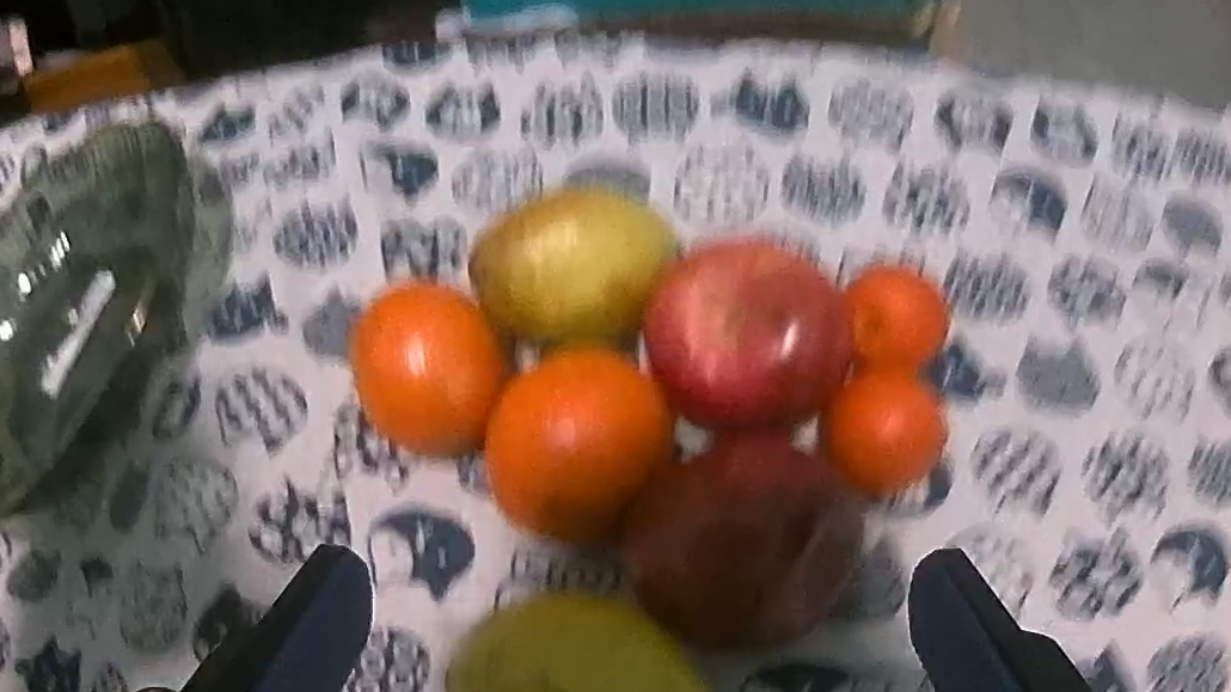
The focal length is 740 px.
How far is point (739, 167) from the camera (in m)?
0.327
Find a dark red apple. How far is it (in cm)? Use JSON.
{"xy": [743, 539], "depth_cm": 19.6}
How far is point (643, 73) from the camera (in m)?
0.344
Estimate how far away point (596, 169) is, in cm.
33.8
